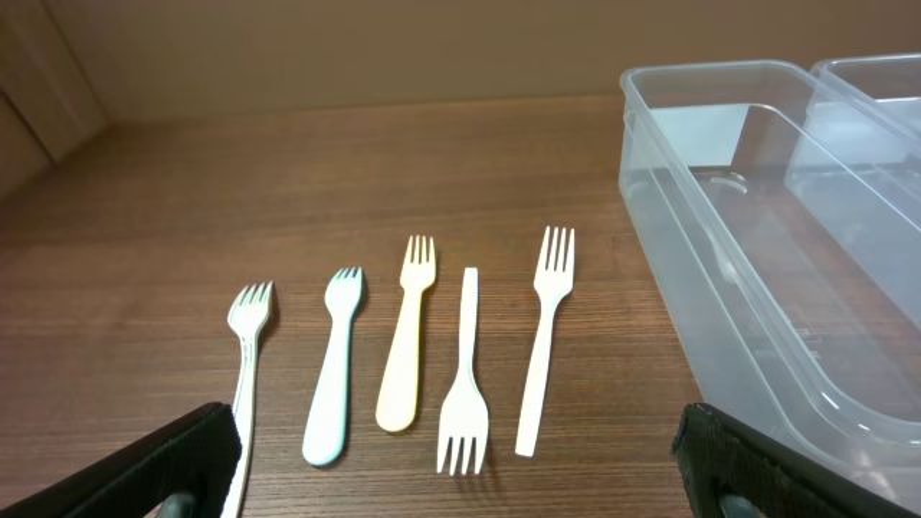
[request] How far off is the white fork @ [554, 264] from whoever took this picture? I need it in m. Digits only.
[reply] 0.352
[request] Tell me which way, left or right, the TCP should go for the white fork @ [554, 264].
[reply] right
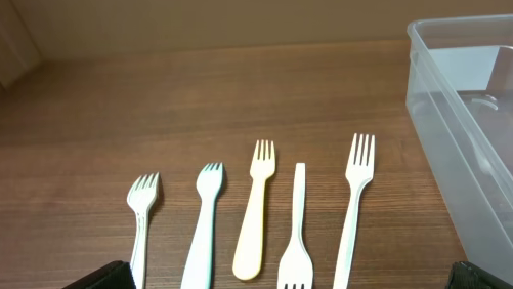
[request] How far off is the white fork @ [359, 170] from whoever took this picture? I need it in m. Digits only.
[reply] 0.336
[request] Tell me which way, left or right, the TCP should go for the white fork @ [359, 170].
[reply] right
